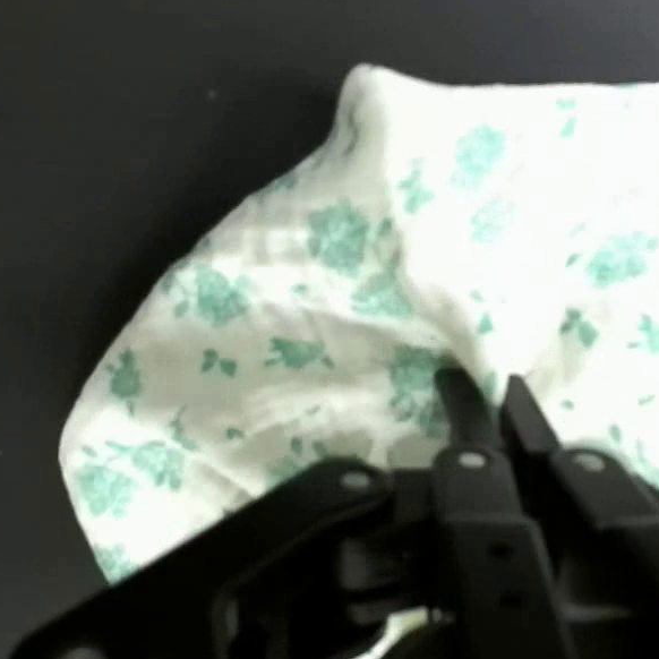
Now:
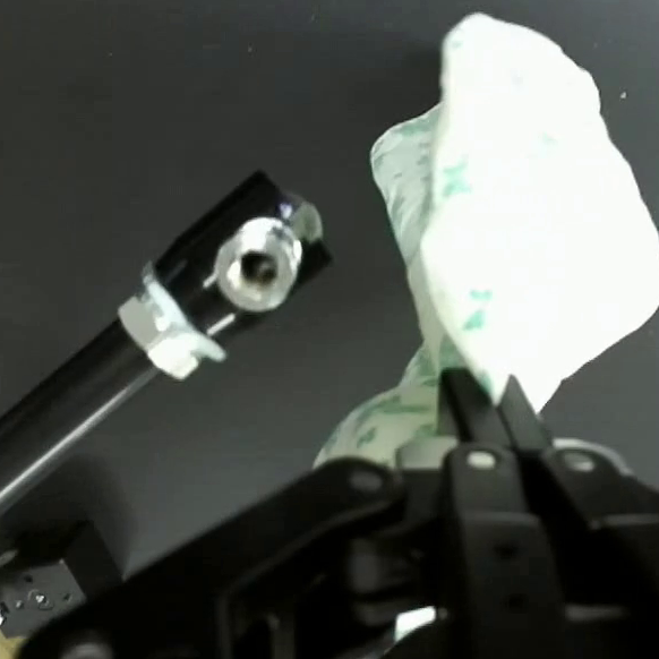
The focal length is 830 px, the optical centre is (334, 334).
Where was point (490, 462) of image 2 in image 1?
on the gripper
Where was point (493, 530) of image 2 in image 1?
on the gripper
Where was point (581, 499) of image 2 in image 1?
on the gripper
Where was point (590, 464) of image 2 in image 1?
on the gripper
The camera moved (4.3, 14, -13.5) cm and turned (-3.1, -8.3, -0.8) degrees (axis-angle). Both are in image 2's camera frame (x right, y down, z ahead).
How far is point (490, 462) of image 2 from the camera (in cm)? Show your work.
Same point in image 1: it moves with the camera, so can't triangulate
Estimated depth ≈ 12.6 cm
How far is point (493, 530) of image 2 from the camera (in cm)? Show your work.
Same point in image 1: it moves with the camera, so can't triangulate
Estimated depth ≈ 10.1 cm
